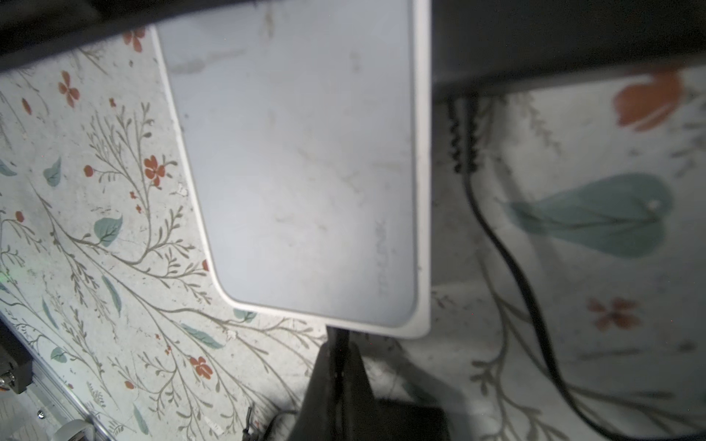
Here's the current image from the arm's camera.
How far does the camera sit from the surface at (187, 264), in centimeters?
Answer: Around 12.1 centimeters.
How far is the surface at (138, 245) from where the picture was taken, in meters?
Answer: Around 0.131 meters.
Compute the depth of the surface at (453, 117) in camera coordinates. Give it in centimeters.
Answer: Around 6.6 centimeters.
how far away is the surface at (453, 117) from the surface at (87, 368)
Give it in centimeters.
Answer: Around 30.4 centimeters.
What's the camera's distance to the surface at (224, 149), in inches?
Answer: Around 2.6 inches.
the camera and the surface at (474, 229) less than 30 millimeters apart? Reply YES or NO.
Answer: NO.
